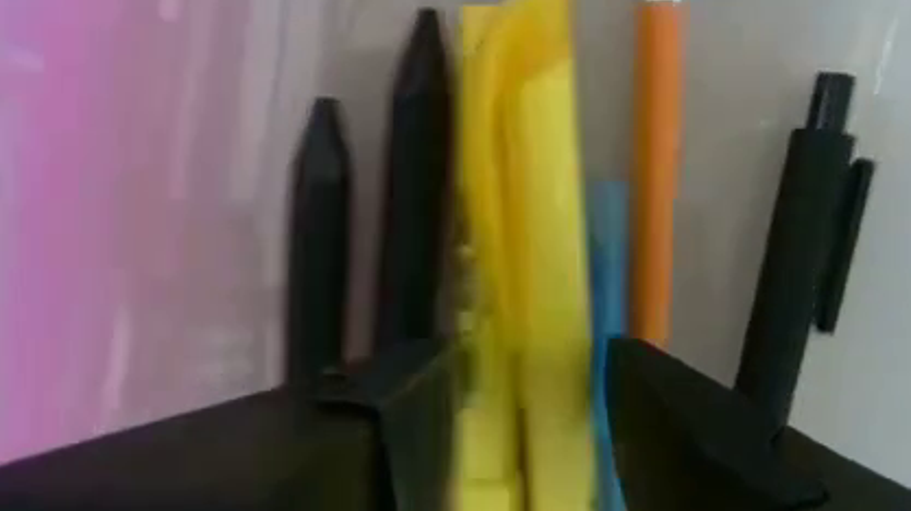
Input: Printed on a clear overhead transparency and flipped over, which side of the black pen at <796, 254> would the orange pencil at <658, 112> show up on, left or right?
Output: right
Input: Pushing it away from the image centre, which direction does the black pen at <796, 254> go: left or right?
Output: right
